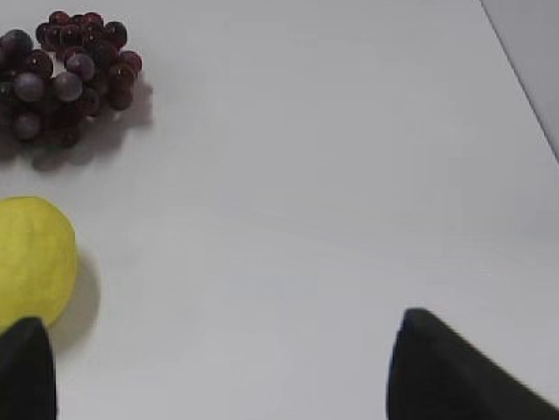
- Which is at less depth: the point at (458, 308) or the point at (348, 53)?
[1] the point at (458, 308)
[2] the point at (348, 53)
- 1
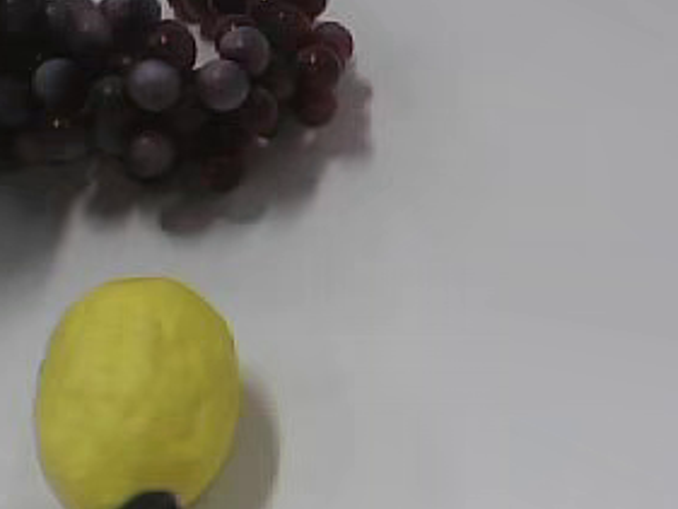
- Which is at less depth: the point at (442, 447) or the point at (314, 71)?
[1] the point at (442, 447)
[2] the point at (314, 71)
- 1
